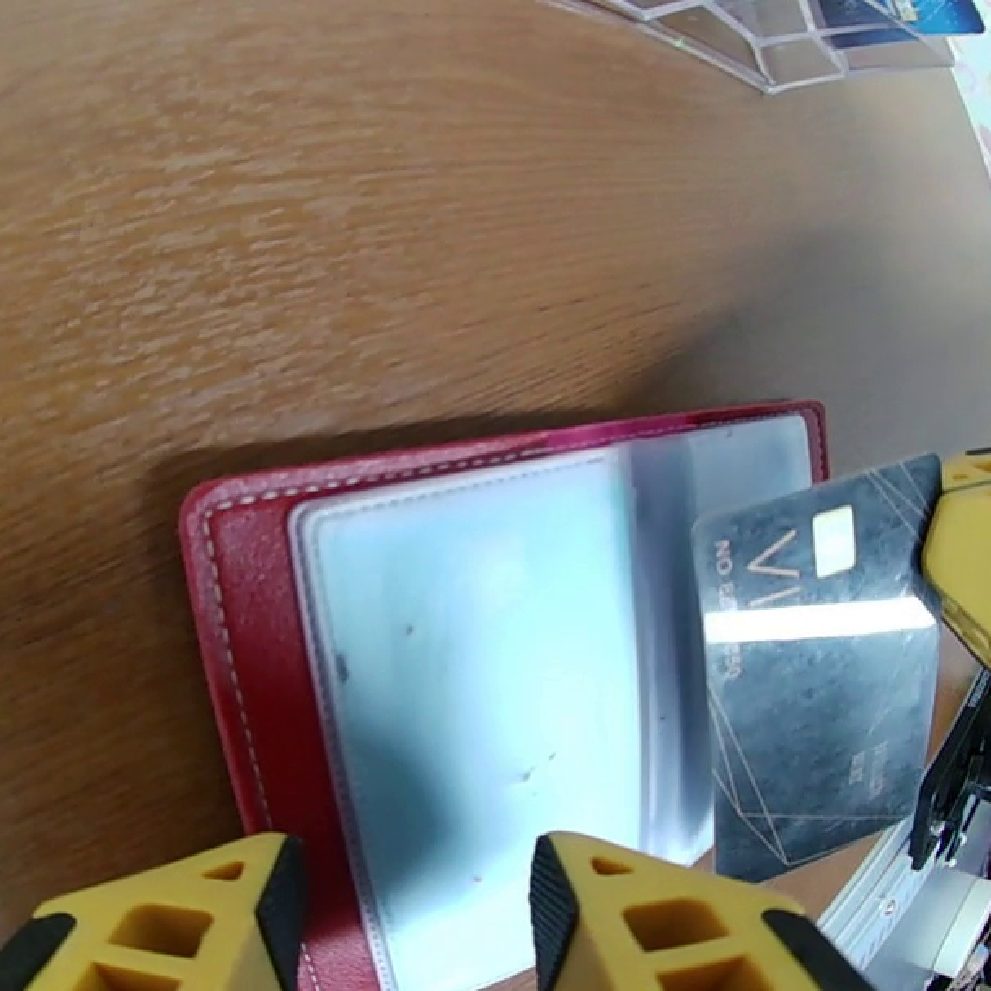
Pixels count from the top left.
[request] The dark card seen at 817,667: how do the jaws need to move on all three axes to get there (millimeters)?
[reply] Right 69 millimetres; up 10 millimetres; forward 24 millimetres
